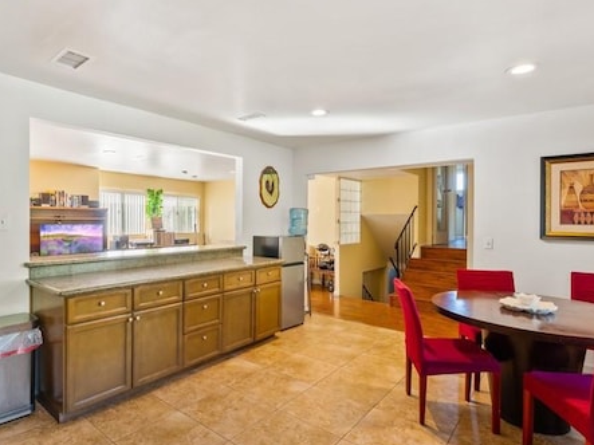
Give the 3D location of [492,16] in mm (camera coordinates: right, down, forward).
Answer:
(1018, -1096, 2109)

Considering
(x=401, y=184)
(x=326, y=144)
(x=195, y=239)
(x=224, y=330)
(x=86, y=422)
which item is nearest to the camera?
(x=86, y=422)

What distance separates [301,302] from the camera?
4.93 m

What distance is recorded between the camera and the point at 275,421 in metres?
2.60

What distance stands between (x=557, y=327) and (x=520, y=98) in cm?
214

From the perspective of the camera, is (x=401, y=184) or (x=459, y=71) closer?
(x=459, y=71)

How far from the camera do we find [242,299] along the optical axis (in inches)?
150

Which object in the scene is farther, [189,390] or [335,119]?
[335,119]

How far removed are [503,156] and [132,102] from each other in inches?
152

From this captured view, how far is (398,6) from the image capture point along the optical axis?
1.94 meters

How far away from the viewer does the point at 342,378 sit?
11.0ft

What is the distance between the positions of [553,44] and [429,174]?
594 cm

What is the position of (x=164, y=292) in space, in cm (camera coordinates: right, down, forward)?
(-112, 59, 298)

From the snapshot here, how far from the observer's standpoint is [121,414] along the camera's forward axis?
8.25 feet

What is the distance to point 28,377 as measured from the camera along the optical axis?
2.41 meters

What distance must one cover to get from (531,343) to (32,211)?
6.60 meters

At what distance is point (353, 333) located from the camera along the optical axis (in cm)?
467

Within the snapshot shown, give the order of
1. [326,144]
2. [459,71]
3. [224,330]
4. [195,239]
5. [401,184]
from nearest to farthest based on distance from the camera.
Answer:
[459,71] → [224,330] → [326,144] → [401,184] → [195,239]

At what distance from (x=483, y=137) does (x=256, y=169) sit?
106 inches

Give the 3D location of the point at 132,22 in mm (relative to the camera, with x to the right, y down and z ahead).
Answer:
(-914, -1110, 1904)

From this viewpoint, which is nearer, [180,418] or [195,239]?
[180,418]

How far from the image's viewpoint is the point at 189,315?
3.22 metres

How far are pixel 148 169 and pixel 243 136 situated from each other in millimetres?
3713
